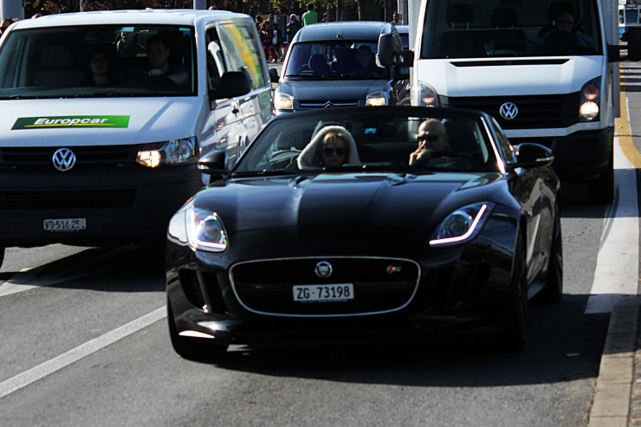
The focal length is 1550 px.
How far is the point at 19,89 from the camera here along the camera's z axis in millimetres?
12400

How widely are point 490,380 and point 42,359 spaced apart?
2529 mm

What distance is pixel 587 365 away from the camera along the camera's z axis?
7.87 m

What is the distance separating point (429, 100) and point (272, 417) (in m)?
9.20

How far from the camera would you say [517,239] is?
8.16 meters

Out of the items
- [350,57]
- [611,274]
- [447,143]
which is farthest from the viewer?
[350,57]

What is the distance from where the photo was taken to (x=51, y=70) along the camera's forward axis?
493 inches

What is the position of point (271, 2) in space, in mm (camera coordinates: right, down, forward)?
(-2434, -10518, 77087)

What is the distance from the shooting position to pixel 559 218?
9.97m

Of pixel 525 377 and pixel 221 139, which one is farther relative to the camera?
pixel 221 139

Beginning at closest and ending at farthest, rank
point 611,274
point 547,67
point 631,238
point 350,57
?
point 611,274 → point 631,238 → point 547,67 → point 350,57

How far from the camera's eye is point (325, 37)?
22479 mm

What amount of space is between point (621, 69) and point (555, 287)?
156 feet

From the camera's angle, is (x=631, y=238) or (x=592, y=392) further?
(x=631, y=238)

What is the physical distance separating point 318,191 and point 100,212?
3402mm

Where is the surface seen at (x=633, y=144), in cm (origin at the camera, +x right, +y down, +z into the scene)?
(512, -113, 2524)

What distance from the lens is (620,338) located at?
26.2 feet

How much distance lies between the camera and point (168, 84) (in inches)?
490

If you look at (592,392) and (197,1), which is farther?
(197,1)

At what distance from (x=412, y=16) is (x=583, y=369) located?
963 centimetres

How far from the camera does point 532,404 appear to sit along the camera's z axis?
23.1 ft

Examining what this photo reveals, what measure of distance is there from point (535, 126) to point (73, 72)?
5.20 meters

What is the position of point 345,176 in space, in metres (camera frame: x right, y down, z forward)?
(0.14, -0.21, 8.82)
